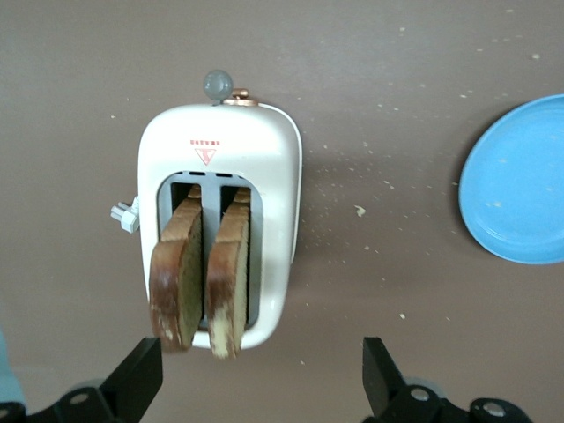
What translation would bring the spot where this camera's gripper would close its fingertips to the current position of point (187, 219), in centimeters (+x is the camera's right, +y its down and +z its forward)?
(-6.4, -5.9, 9.6)

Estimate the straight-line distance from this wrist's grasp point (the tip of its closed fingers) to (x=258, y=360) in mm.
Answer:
389

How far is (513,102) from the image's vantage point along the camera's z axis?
38.6 centimetres

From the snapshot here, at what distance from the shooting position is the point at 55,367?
1.800 ft

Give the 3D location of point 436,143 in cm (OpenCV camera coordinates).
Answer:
(18.1, -8.6, 40.5)

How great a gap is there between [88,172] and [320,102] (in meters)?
0.311

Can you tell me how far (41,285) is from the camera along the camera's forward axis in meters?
0.501

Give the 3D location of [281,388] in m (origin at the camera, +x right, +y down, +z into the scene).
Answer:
(-0.005, 0.270, 0.530)

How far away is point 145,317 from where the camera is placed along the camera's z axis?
1.664 feet

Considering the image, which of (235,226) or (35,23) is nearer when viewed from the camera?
(235,226)

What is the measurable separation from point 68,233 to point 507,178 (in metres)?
0.576

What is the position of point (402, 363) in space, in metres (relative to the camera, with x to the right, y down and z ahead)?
(0.173, 0.219, 0.501)

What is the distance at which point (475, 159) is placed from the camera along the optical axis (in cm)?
39.3

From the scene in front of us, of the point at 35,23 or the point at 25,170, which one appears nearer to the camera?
the point at 35,23

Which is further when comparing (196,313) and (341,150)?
(341,150)

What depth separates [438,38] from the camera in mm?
373

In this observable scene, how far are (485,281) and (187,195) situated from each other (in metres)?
0.400

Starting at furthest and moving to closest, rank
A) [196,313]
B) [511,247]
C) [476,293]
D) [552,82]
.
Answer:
[476,293] > [511,247] > [552,82] > [196,313]

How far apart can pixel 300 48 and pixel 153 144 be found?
216 millimetres

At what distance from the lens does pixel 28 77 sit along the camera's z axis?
41.2 cm

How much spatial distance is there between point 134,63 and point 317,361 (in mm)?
472

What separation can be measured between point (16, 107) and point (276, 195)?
1.248 feet

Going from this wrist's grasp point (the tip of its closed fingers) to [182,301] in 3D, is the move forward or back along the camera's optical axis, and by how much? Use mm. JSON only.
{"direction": "forward", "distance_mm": 83}

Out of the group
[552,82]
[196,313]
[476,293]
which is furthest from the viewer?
[476,293]

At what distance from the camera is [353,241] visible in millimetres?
450

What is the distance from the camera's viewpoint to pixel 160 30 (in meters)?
0.388

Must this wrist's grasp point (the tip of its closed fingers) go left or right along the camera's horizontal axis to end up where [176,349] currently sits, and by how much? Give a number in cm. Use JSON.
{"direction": "left", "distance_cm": 7.0}
